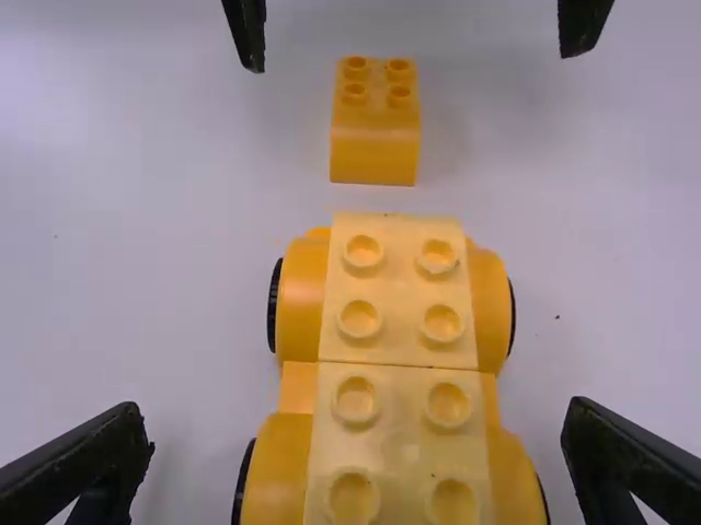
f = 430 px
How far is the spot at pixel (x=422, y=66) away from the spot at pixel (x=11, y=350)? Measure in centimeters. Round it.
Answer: Looks like 20 cm.
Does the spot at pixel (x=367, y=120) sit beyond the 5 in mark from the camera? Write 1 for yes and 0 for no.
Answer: 1
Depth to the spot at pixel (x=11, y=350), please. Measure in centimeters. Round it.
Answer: I'd estimate 12 cm.
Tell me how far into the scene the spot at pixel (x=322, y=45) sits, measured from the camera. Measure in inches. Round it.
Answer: The depth is 8 in.
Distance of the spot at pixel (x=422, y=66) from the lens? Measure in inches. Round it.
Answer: It's roughly 8 in from the lens.
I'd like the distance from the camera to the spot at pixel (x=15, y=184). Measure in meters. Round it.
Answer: Approximately 0.16 m.
